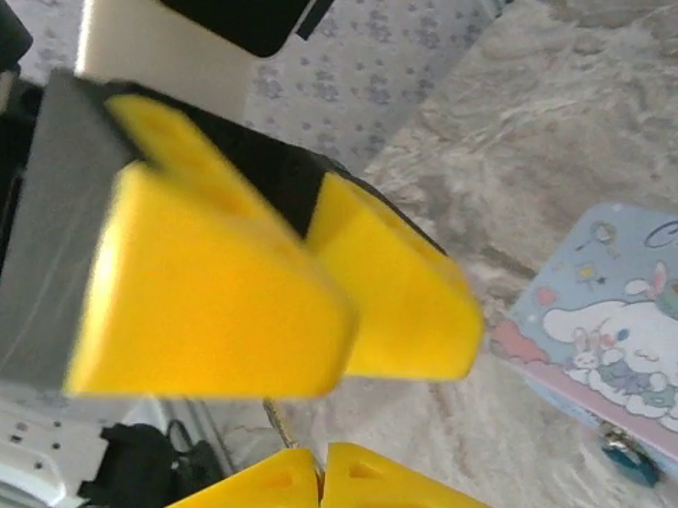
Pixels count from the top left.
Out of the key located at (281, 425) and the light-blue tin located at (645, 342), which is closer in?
The light-blue tin.
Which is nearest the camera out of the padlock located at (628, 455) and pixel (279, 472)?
Pixel (279, 472).
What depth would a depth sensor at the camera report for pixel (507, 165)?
Roughly 22.5 in.
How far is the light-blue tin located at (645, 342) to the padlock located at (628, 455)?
Roughly 2.6 in.
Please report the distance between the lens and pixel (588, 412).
Roughly 11.9 in.
